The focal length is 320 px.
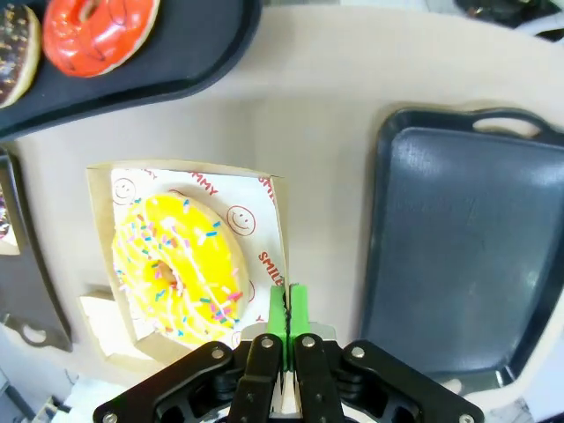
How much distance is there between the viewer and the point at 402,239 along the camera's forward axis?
0.33m

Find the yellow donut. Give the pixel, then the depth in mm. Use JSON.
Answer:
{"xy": [180, 265], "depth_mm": 146}

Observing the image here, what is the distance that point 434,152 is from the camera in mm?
290

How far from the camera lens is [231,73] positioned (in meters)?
0.28

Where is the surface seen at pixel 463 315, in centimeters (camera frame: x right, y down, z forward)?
(22.6, 12.3, 35.4)

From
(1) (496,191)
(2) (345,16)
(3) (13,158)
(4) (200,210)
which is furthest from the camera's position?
(3) (13,158)

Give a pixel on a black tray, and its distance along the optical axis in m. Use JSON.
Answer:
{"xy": [468, 247], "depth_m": 0.320}

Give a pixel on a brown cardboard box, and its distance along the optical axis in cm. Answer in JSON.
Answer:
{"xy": [263, 190], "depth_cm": 14.1}

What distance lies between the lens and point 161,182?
153 mm

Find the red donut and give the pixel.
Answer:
(96, 26)

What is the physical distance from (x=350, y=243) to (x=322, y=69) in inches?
6.95

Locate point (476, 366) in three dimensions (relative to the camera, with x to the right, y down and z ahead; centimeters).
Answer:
(28.8, 22.3, 38.9)

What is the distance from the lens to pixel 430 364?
391mm

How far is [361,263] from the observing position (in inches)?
13.24

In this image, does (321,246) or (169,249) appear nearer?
(169,249)

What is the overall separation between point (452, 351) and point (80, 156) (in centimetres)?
55.5

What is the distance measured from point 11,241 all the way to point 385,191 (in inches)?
21.73

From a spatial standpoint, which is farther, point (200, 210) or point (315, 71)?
point (315, 71)

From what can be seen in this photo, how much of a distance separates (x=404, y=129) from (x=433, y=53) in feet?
0.26

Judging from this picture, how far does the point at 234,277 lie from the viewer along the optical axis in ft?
0.48

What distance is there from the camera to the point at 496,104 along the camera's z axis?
254mm
